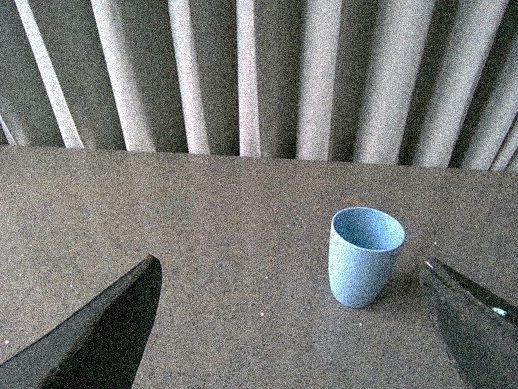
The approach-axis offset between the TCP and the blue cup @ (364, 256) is 174 millimetres.
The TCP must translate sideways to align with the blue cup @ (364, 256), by 98 millimetres right.
